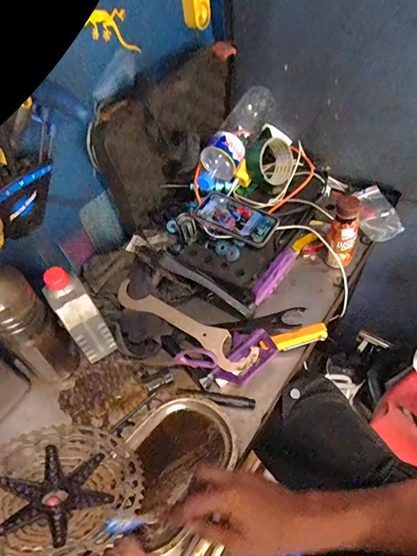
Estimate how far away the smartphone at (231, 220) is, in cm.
71.9
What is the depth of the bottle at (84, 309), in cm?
59.4
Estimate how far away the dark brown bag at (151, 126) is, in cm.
70.4
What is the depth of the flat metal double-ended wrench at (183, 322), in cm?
63.7
